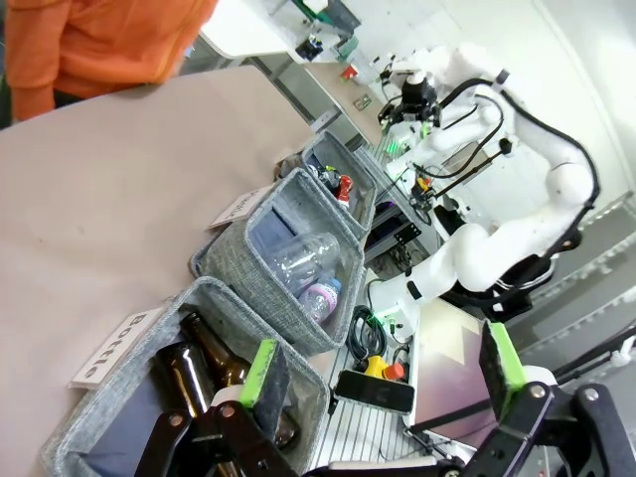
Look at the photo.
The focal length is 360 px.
What's the depth to the spot at <584, 157> in centimeters? Number only.

62.3

The spot at <139, 396> from the spot at <180, 316>, distance in centimeters? Number only.

11.3

How far does the camera sit from the spot at <180, 316> in centimeters? Number only.

41.1

Seen from the camera, which is farther off, the spot at <139, 396> or the spot at <349, 252>?

spot at <349, 252>

For this image, determine the depth of the spot at <567, 90>. (in centimeters) Number only.

231.3

Could you tell me how far apart the spot at <349, 252> and the spot at <567, 90> really are in centimeters? Number only.

289.6

Which has the larger distance to the camera, the spot at <557, 38> or the spot at <82, 172>?

spot at <557, 38>

